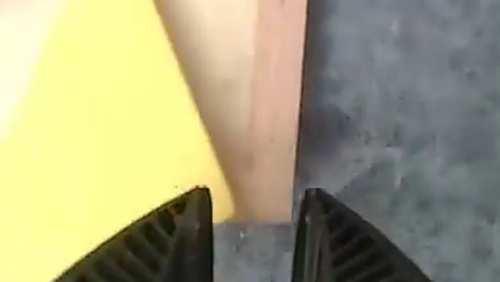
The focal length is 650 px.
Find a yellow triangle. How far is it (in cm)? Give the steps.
Location: (104, 142)
Edges: (11, 121), (229, 216)
Span in the image = sqrt((229 - 11)**2 + (216 - 121)**2) = 238 px
Actual span ~ 5.2 cm
Distance = focal length * actual span / span in the image = 650 * 5.2 / 238 = 14.2 cm
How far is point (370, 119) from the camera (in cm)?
14.9
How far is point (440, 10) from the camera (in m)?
0.146
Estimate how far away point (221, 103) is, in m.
0.145
